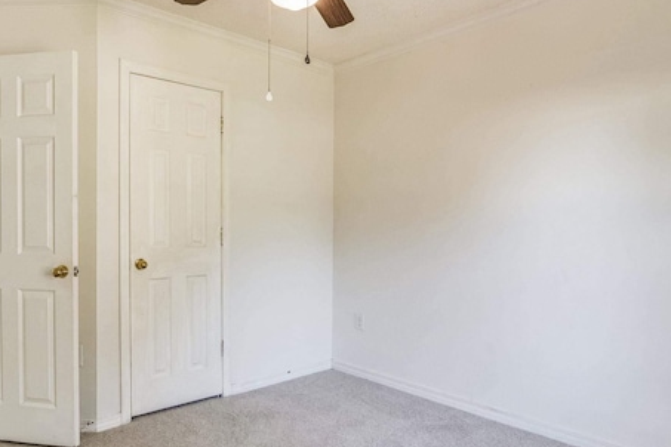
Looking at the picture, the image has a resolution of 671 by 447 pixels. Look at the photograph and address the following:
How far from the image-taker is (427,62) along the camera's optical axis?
131 inches

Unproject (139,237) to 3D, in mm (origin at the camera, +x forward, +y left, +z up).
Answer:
(2849, 1213, -89)

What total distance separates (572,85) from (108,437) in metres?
3.23

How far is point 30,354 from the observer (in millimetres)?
2436

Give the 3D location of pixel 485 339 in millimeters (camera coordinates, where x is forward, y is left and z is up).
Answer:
(2991, -947, -743)

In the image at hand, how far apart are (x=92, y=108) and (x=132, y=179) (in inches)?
17.7

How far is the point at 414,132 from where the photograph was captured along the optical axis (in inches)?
134

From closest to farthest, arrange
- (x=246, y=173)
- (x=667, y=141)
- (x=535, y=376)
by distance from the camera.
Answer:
1. (x=667, y=141)
2. (x=535, y=376)
3. (x=246, y=173)

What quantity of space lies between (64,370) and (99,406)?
1.21 feet

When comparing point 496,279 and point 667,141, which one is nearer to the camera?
point 667,141

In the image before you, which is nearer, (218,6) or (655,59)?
(655,59)

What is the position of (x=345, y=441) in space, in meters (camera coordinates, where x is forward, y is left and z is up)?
(2.57, -0.05, -1.22)

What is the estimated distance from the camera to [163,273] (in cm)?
296

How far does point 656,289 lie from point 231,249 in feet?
8.24

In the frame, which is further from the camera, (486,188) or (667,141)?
(486,188)

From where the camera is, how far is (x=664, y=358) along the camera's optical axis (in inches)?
91.1

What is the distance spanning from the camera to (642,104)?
7.88ft

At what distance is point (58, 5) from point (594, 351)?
3.53 metres

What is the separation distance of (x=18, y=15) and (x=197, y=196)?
1.42 m

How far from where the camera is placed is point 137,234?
284cm

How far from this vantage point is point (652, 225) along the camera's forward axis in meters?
2.36

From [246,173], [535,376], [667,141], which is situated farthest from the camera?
[246,173]

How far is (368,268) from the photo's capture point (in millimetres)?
3687
